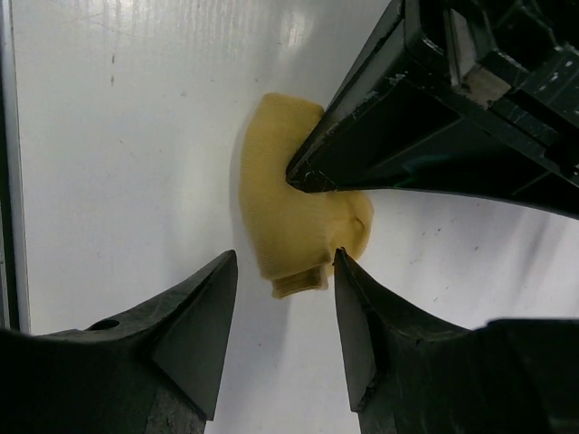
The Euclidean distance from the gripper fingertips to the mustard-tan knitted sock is 2 centimeters.
